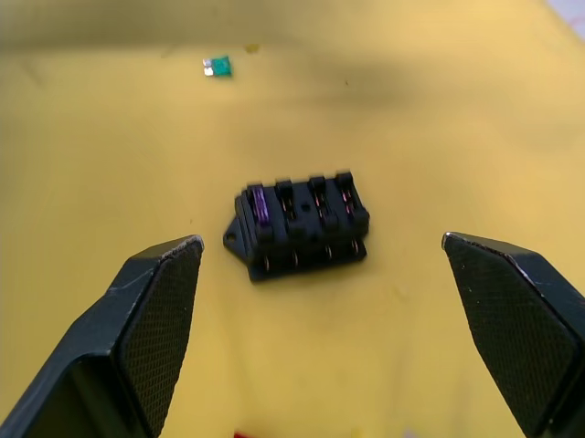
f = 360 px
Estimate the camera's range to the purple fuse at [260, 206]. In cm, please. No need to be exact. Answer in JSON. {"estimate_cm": 18}
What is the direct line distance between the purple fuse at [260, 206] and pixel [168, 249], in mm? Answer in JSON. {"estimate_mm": 99}
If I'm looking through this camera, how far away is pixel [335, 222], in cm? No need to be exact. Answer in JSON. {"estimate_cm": 18}
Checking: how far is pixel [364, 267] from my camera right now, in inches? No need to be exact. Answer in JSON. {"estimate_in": 8}
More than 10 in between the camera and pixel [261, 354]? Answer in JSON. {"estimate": false}
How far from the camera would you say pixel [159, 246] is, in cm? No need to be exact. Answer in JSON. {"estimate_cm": 9}
